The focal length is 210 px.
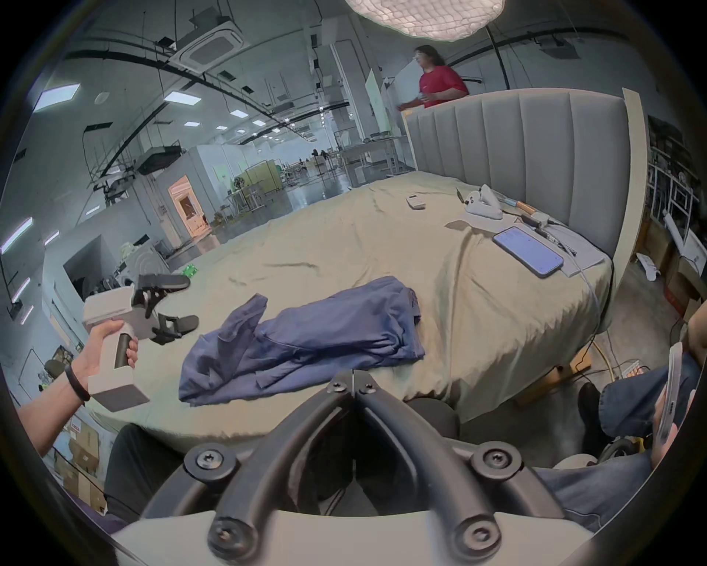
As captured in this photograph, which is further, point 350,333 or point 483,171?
point 483,171

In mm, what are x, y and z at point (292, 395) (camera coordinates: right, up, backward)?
(-85, -155, -253)

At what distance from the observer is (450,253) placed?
0.39m

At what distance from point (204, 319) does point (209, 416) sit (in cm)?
32.2

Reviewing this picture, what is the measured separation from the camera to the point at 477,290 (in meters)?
0.30

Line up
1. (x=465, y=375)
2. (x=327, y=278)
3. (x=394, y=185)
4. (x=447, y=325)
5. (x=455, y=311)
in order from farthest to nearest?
(x=394, y=185)
(x=327, y=278)
(x=455, y=311)
(x=447, y=325)
(x=465, y=375)

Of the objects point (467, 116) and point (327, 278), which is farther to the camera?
point (467, 116)

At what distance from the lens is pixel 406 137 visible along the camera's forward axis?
313.9 cm

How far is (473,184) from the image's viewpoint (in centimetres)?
68.1

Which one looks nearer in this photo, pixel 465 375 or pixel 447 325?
pixel 465 375

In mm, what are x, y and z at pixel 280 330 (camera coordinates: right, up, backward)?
(-108, -70, -293)

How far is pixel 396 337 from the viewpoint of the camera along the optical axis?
0.796 feet

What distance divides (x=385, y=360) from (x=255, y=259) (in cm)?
61.5

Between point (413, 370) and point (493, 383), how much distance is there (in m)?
0.12

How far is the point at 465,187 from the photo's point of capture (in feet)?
2.22

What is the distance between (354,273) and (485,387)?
1.070 ft

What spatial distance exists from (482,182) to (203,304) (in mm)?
1056

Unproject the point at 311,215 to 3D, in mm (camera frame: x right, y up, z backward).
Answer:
(-199, 320, -941)

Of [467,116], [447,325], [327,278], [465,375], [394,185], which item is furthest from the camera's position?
[394,185]

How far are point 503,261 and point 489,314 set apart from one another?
0.15 m

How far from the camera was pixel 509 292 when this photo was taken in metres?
0.28

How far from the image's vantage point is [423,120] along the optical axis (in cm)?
77.6

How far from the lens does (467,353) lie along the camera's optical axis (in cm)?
23.1
